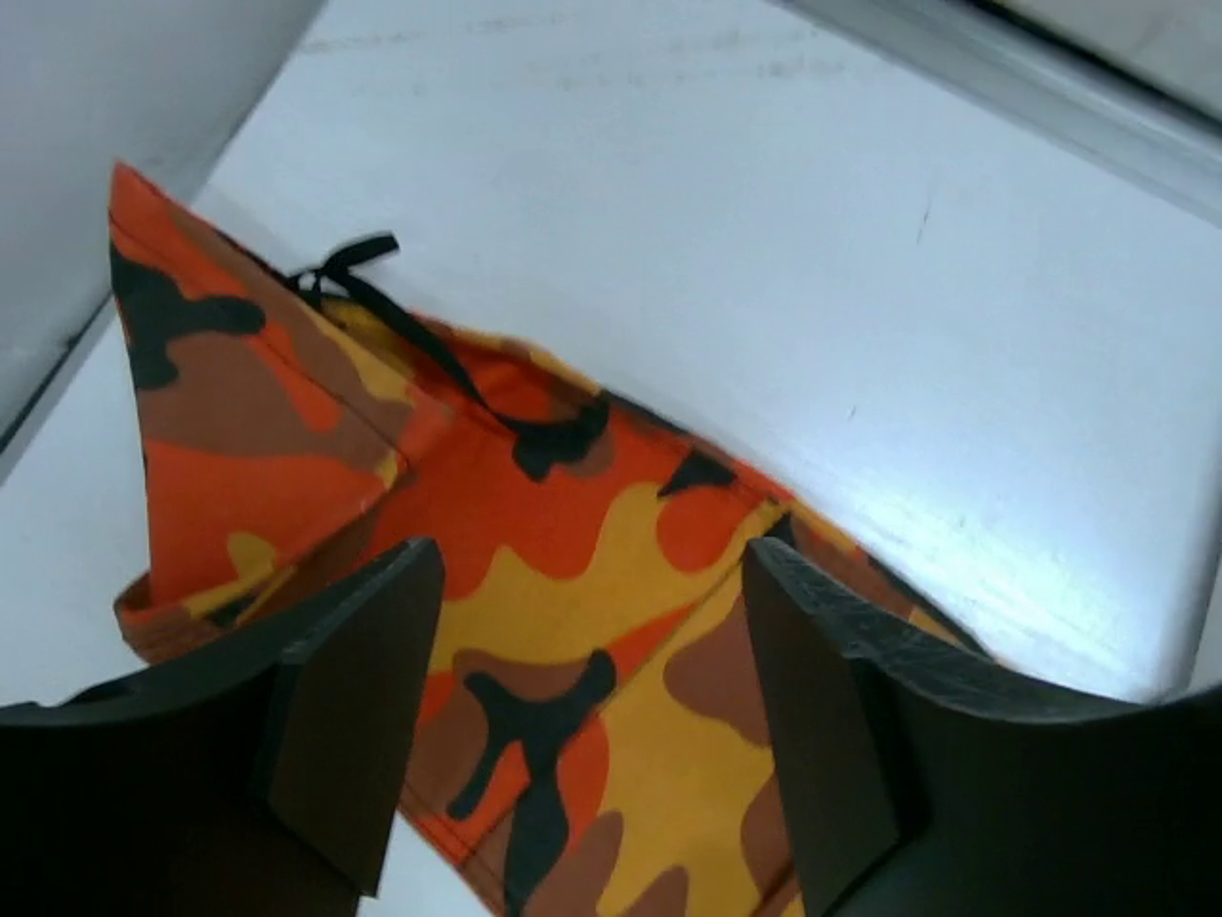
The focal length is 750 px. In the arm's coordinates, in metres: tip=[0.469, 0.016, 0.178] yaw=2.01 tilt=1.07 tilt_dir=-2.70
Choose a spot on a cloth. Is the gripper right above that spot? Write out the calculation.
Cloth: at (592, 765)
Spot straight below the gripper: (600, 578)
Gap right in the picture: about -0.004 m
Gap up in the picture: about -0.074 m
Picture right, in the arm's axes = (cos(yaw), sin(yaw)) = (cos(2.01), sin(2.01)) = (-0.425, 0.905)
Picture up, in the arm's axes = (-sin(yaw), cos(yaw)) = (-0.905, -0.425)
Move = gap right * picture right + gap up * picture up = -0.004 * (-0.425, 0.905) + (-0.074) * (-0.905, -0.425) = (0.069, 0.028) m
Goal = tip + move = (0.469, 0.016) + (0.069, 0.028) = (0.538, 0.044) m
Length of the move = sqrt(0.069^2 + 0.028^2) = 0.074 m
Lined up (within 0.02 m)? 0.074 >= 0.02, so no
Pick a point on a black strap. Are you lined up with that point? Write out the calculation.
Black strap: at (575, 434)
Spot straight below the gripper: (600, 578)
Gap right in the picture: about -0.011 m
Gap up in the picture: about 0.061 m
Picture right, in the arm's axes = (cos(yaw), sin(yaw)) = (cos(2.01), sin(2.01)) = (-0.425, 0.905)
Picture up, in the arm's axes = (-sin(yaw), cos(yaw)) = (-0.905, -0.425)
Move = gap right * picture right + gap up * picture up = -0.011 * (-0.425, 0.905) + 0.061 * (-0.905, -0.425) = (-0.051, -0.036) m
Goal = tip + move = (0.469, 0.016) + (-0.051, -0.036) = (0.418, -0.020) m
Length of the move = sqrt((-0.051)^2 + (-0.036)^2) = 0.062 m
Lined up (within 0.02 m)? 0.062 >= 0.02, so no
